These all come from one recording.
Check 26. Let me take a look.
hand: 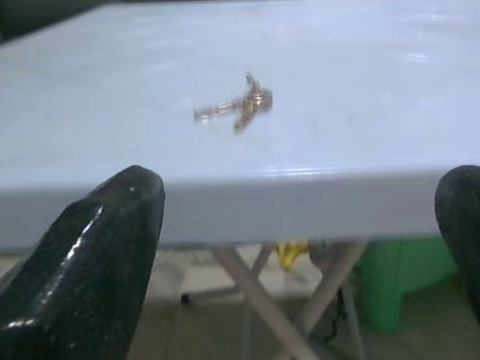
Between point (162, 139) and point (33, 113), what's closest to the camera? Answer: Point (162, 139)
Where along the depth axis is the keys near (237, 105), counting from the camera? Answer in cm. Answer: 31.4 centimetres
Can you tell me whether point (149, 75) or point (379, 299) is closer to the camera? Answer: Point (149, 75)
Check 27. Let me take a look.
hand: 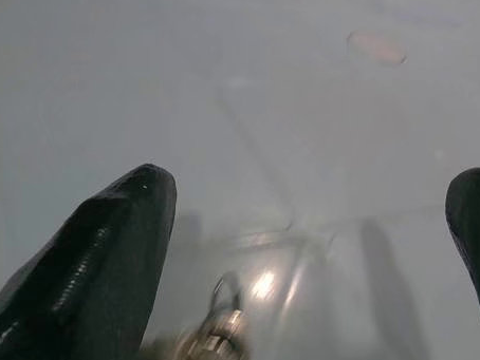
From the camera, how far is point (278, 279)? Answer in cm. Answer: 17.1 centimetres
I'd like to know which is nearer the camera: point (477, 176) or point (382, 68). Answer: Point (477, 176)
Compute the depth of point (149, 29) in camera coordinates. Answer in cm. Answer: 29.0 centimetres
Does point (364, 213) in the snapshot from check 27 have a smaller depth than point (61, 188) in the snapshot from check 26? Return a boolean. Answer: True
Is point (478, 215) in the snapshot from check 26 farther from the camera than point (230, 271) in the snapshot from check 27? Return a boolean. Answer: False
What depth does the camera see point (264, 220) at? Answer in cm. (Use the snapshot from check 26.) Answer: 23.8 centimetres
